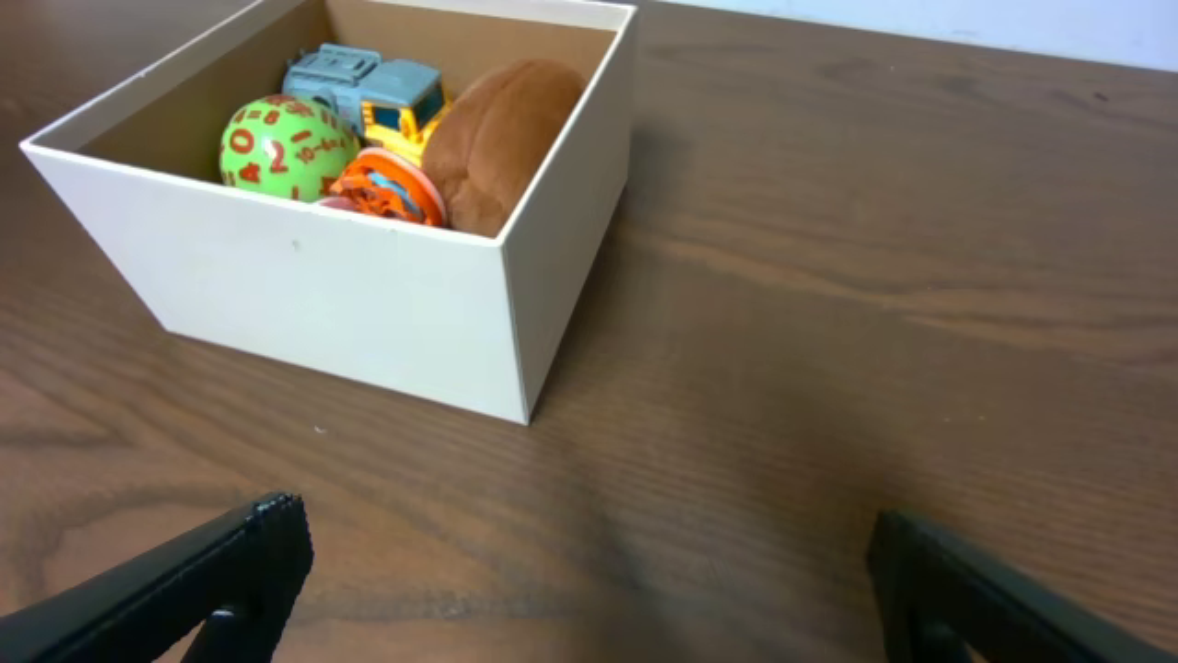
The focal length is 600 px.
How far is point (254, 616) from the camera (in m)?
0.083
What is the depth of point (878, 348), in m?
0.284
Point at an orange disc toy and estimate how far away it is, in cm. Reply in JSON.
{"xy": [391, 192], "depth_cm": 26.1}
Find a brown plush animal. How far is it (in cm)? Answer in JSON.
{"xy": [497, 131], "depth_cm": 26.0}
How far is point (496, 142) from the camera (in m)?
0.259
